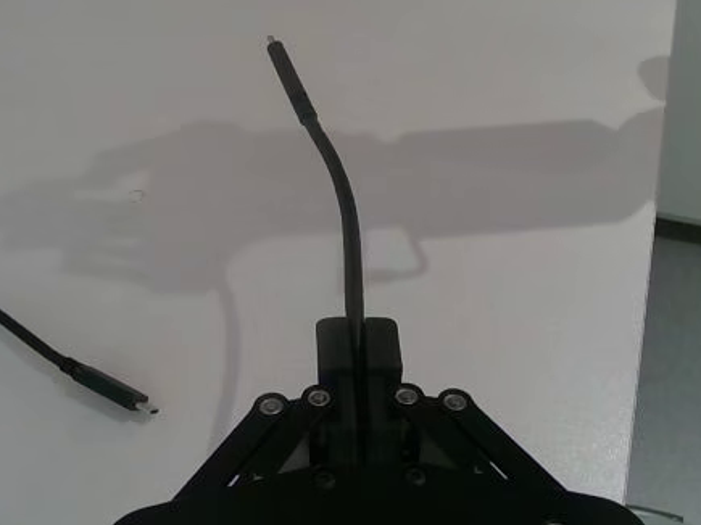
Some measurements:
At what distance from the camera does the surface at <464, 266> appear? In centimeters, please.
30cm

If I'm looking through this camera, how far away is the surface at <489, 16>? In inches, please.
17in

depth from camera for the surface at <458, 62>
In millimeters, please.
393mm

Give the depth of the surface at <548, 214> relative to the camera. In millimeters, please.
320mm

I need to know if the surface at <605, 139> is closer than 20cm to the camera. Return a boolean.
false

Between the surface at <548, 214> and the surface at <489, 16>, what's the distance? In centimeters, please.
17cm

